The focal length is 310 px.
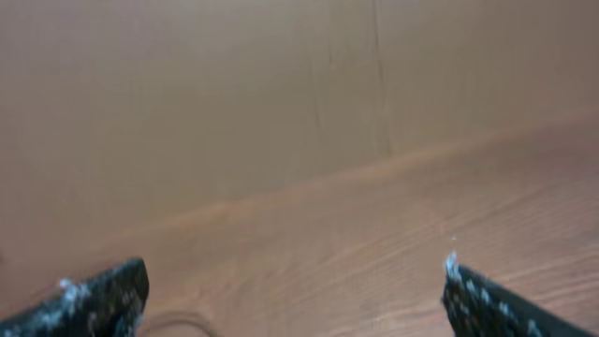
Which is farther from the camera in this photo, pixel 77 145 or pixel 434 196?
pixel 77 145

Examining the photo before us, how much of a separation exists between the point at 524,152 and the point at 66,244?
908 millimetres

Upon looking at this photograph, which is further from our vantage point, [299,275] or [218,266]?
[218,266]

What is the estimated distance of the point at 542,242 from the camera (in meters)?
0.353

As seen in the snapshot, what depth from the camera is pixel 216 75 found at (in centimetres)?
56.1

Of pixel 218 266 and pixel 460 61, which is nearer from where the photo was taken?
pixel 218 266

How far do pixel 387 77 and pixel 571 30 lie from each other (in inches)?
17.10

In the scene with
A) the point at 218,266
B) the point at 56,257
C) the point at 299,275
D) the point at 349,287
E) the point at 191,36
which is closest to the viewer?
the point at 349,287

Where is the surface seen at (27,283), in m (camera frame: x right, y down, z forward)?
(-0.464, 0.194, 0.512)

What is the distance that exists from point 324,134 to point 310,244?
0.873 ft

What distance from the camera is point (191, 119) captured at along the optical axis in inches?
22.74

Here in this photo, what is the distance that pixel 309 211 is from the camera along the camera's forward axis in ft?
1.751

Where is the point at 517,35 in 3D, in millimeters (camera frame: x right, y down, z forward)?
(463, -286, 643)

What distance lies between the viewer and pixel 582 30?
66.8cm

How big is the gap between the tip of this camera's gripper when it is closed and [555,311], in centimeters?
31.1

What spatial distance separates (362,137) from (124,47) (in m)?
0.477

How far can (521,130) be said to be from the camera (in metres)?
0.649

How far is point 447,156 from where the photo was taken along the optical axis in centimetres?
61.2

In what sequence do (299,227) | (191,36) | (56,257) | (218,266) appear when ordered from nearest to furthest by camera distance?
(218,266) < (299,227) < (191,36) < (56,257)

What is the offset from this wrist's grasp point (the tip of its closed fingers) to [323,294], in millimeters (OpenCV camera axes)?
(28, 112, 258)

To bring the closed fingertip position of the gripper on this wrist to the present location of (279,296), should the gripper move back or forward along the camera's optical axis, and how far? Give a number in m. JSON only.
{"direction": "forward", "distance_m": 0.270}

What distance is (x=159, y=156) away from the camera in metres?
0.588

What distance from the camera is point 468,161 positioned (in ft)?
1.892

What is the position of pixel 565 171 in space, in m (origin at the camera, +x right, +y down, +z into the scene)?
(0.418, 0.004, 0.474)

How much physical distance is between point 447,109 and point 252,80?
16.87 inches

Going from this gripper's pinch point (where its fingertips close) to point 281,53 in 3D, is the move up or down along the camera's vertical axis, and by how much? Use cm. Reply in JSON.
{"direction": "up", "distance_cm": 25.0}

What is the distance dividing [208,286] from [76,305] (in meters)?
0.374
